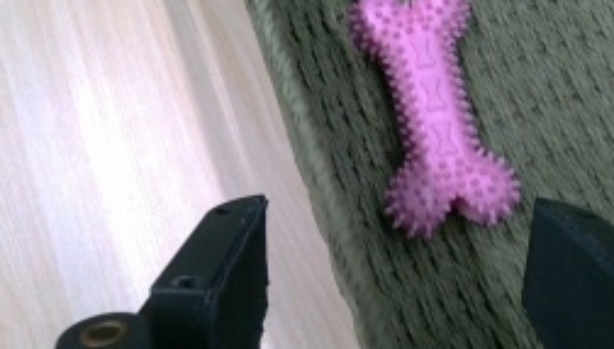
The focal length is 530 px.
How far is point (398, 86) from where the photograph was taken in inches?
9.27

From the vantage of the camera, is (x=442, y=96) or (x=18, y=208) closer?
(x=442, y=96)

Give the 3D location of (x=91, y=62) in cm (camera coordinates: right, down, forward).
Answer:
(-11.2, -5.8, 28.8)

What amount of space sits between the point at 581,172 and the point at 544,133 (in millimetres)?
25

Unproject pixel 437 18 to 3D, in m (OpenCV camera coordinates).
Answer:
(0.059, -0.070, 0.239)

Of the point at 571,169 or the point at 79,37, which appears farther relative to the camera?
the point at 79,37

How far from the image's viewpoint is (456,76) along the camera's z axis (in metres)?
0.236

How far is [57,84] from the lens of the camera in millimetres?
287

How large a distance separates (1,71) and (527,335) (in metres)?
0.297

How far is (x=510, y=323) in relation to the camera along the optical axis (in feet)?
0.760

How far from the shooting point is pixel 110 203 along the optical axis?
269mm

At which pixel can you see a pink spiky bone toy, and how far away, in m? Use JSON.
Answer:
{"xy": [432, 111], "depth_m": 0.227}

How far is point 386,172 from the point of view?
25.4cm

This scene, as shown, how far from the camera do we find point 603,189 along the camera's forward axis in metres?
0.240

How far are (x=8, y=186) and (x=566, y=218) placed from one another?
0.272 meters

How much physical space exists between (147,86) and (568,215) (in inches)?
9.34

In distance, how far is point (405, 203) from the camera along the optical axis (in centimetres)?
22.0
